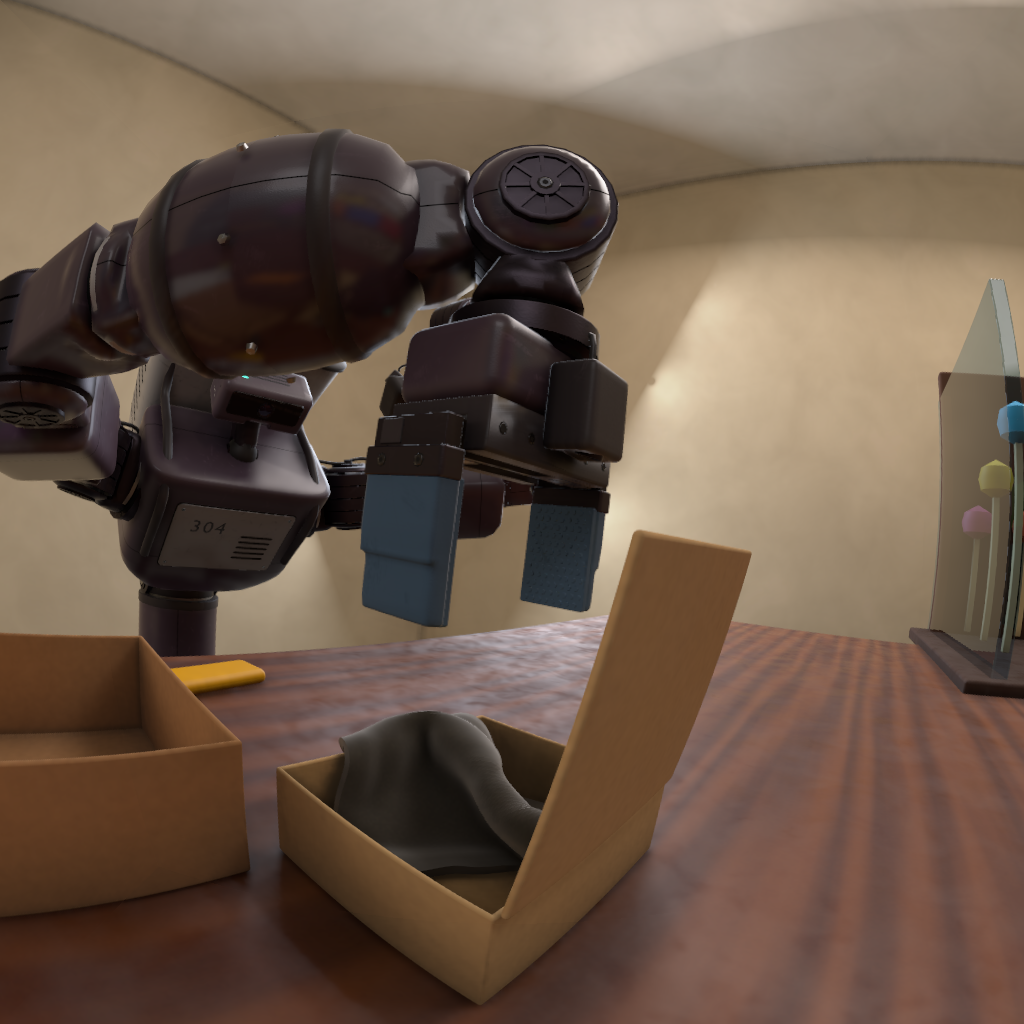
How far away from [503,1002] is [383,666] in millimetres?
431

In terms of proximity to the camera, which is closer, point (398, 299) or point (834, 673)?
point (398, 299)

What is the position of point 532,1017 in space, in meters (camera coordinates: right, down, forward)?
(0.007, 0.163, 0.113)

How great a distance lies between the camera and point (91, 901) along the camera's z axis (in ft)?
0.354

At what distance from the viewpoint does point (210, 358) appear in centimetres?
21.0

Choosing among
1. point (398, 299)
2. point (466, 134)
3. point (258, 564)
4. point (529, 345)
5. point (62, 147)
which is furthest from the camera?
point (466, 134)

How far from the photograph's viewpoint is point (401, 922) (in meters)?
0.140

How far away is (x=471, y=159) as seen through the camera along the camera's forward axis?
2423 millimetres

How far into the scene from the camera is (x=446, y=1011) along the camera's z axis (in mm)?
113

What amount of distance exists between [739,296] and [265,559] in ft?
7.546

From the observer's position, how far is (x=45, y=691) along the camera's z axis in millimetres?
207

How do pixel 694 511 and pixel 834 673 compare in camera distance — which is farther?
pixel 694 511

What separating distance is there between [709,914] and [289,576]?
8.299 feet

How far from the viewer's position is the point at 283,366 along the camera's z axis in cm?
22.7

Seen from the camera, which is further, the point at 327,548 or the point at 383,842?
the point at 327,548

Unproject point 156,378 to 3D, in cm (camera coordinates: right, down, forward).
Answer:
(-53.5, -20.1, 64.6)

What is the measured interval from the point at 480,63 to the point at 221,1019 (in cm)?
265.0

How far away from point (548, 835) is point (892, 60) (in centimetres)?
259.6

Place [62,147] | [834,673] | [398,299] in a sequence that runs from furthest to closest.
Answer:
1. [62,147]
2. [834,673]
3. [398,299]

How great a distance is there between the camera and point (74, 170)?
1277 mm

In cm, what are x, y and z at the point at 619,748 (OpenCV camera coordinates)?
(3.2, 6.9, 14.1)

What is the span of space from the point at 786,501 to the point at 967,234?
158.9cm

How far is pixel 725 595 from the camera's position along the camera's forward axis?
194 millimetres
